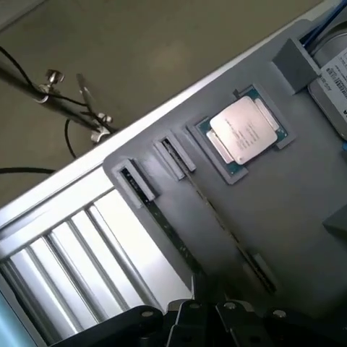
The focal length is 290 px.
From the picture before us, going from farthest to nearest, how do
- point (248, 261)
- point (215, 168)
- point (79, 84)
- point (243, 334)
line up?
point (79, 84) > point (215, 168) > point (248, 261) > point (243, 334)

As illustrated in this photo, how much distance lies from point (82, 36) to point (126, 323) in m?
1.25

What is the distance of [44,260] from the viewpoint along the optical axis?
232mm

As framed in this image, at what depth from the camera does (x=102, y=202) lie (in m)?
0.23

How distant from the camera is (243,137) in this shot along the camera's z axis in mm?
212

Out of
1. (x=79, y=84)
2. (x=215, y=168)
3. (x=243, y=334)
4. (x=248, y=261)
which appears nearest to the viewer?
(x=243, y=334)

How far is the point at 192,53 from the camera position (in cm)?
111.8

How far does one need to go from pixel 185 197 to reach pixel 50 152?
39.51 inches

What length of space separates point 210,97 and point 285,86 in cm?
6.1

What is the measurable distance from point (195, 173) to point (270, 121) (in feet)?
0.23

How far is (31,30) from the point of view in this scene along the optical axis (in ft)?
3.76

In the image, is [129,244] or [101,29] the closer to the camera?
[129,244]

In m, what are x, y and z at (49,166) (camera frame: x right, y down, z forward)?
(-0.471, -0.026, 1.097)

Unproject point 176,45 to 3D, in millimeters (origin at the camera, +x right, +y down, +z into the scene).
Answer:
(13, -506, 1123)

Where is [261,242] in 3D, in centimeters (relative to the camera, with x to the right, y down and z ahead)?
(7.0, 5.5, 22.2)

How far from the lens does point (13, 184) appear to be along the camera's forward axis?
1.10m

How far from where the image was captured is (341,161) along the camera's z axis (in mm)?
223

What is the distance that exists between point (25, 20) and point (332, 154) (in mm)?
1315

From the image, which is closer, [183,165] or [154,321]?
[154,321]

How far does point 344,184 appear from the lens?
0.729 feet

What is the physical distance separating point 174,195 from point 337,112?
0.447 ft

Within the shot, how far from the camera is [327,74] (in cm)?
18.8

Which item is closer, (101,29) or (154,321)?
(154,321)
